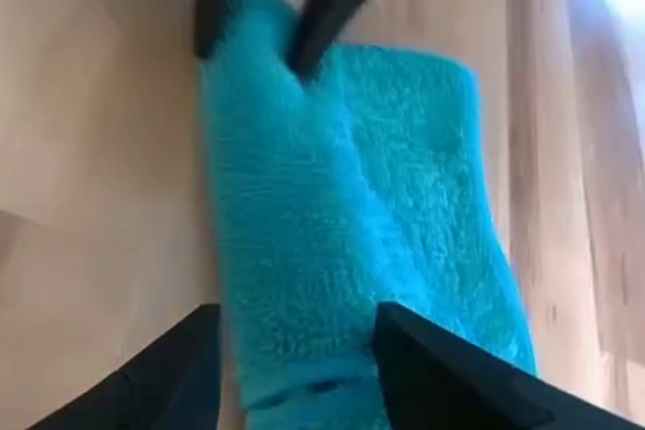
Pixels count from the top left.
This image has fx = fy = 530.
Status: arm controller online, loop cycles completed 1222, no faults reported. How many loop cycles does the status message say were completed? 1222 cycles
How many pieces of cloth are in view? One
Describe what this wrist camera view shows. A bright teal-blue cloth with a fuzzy texture, partly folded over, lies on a light wood-grain surface. Dark, blurry gripper parts reach in from the top and the bottom corners of the view. The picture is somewhat blurred, and it is brighter toward the upper right.
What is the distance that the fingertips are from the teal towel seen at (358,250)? 30mm in a straight line.
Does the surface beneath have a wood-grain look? Yes, it does.
